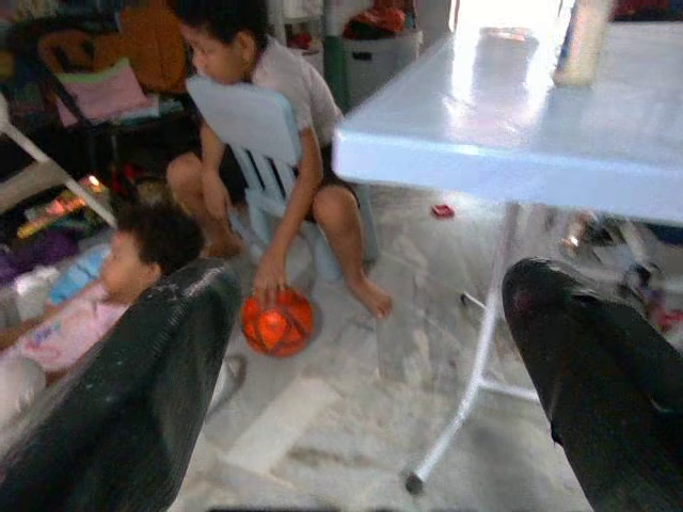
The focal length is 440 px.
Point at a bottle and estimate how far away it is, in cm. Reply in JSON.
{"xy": [584, 40], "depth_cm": 46.7}
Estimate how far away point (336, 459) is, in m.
0.927
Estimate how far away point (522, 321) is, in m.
0.093
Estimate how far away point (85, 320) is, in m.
0.847
